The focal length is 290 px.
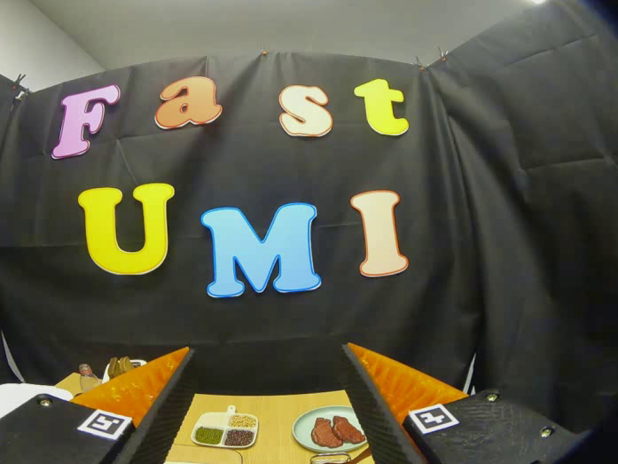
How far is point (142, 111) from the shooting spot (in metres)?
0.801

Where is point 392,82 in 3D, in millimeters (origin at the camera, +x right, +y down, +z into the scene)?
(385, -719, 1036)

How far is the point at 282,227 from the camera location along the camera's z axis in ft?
2.848

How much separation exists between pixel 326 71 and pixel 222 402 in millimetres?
1367

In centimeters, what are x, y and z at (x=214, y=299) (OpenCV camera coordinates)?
(-28.1, 23.3, 80.8)

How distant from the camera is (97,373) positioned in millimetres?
693

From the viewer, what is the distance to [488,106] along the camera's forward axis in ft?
2.669

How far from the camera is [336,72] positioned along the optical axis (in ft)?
3.238

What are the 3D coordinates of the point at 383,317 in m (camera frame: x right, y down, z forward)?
(0.254, 0.315, 0.887)

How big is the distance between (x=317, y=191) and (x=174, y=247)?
490 millimetres

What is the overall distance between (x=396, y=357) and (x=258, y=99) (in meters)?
1.122

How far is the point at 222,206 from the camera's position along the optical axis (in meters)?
0.834

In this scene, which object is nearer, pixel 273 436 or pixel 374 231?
pixel 273 436

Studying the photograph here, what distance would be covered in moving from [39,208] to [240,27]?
1903 millimetres

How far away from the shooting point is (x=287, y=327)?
844 millimetres

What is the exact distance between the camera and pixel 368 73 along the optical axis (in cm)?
101.9

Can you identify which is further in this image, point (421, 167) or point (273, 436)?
point (421, 167)

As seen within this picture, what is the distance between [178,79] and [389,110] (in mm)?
818

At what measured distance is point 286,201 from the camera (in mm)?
877

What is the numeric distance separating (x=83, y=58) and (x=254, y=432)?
10.798 feet
